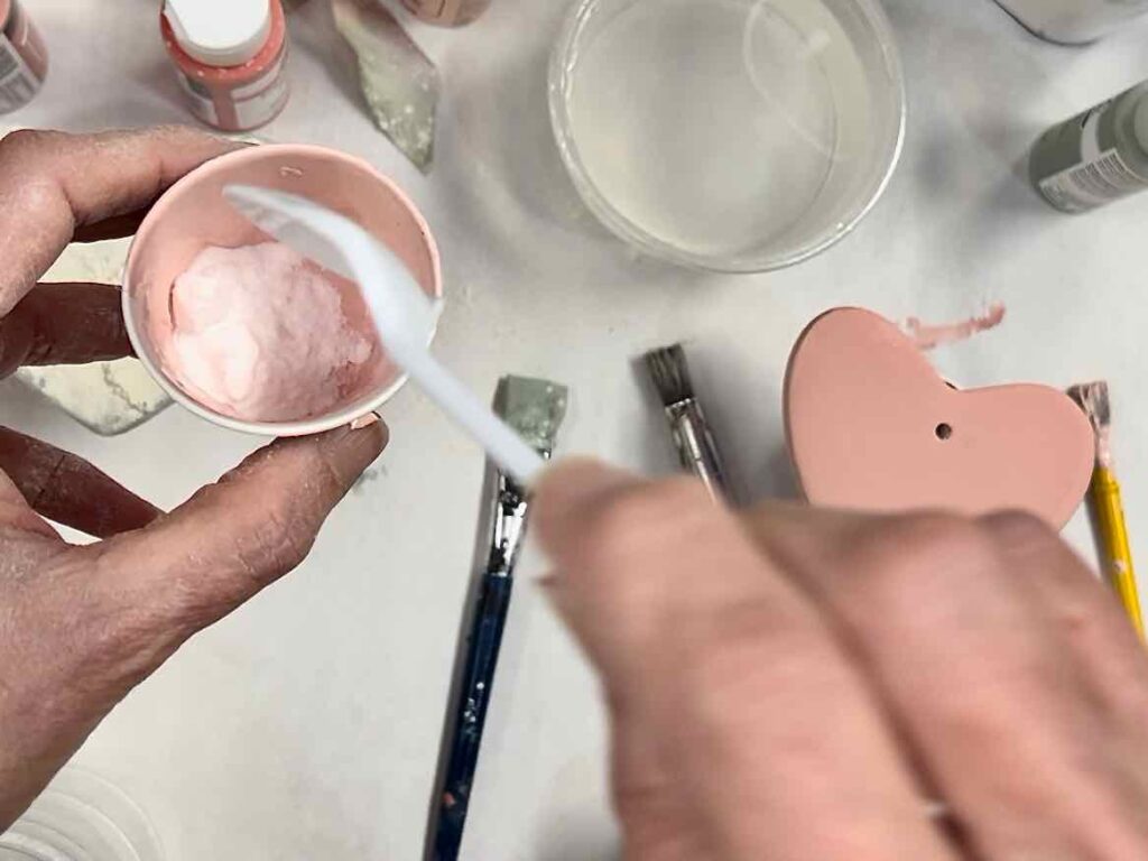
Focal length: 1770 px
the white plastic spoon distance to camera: 384 mm
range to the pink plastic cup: 432 mm
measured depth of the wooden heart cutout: 493 mm
